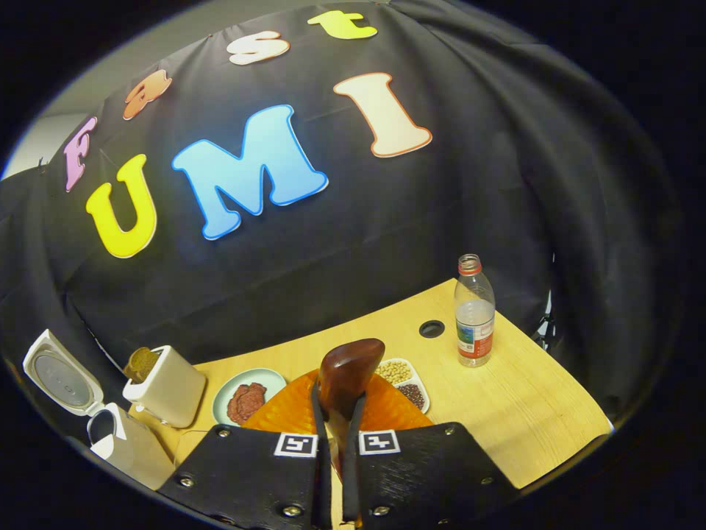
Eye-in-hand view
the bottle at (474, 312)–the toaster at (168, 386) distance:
61.8 centimeters
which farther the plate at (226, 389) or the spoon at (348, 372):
the plate
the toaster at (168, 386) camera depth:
33.2 centimeters
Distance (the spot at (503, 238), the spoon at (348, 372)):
66.7 centimeters
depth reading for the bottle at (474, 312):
28.4 centimeters
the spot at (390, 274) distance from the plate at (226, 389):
54.2 centimeters
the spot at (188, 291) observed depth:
55.5 centimeters
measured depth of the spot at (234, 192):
50.6 centimeters
